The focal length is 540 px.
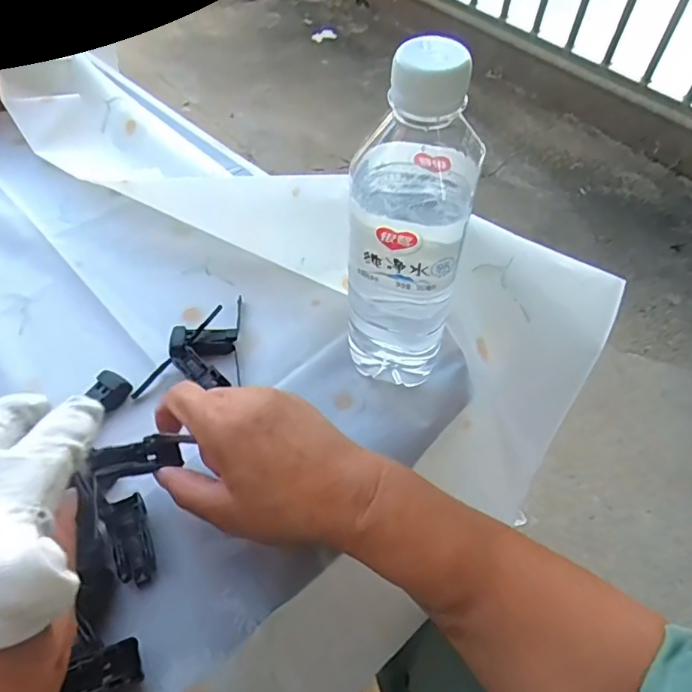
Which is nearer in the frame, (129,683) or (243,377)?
(129,683)

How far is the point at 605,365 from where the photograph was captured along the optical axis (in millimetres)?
1012

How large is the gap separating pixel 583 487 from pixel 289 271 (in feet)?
2.268

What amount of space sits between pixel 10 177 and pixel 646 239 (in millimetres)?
1316

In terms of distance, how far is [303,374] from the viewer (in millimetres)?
384

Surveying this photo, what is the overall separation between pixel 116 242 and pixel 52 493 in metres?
0.303

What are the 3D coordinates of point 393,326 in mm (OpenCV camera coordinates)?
(29, -12, 340)

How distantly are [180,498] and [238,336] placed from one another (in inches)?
5.67

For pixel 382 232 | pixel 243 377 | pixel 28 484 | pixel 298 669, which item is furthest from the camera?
pixel 243 377

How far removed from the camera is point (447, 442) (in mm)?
362

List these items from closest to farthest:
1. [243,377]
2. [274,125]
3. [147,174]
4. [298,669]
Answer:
1. [298,669]
2. [243,377]
3. [147,174]
4. [274,125]

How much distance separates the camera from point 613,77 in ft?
5.012

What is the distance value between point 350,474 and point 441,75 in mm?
184

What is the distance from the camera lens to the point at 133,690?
0.268 meters

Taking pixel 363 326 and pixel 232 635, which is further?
pixel 363 326

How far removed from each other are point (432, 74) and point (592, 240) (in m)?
1.198

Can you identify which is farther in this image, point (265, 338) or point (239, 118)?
point (239, 118)

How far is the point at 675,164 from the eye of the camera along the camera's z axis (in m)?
1.477

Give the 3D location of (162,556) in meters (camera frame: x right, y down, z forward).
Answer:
(-0.105, 0.120, 0.311)

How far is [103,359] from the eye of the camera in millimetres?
386

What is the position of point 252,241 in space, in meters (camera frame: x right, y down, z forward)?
(-0.077, -0.085, 0.444)

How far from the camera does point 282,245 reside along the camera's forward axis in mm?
441

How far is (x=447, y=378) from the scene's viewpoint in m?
0.373
